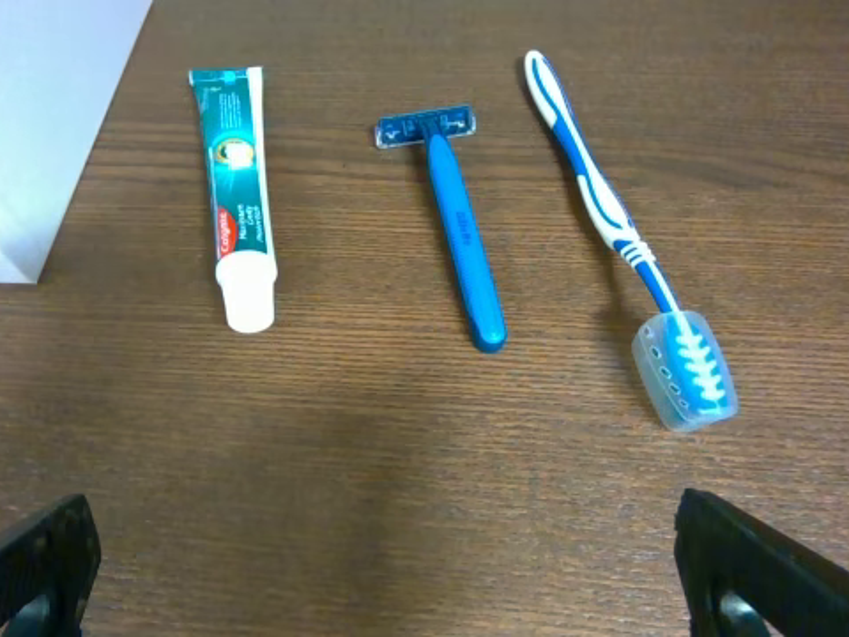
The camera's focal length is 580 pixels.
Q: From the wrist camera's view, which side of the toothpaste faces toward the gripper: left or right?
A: right
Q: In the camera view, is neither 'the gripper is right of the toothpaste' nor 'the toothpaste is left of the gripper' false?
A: yes
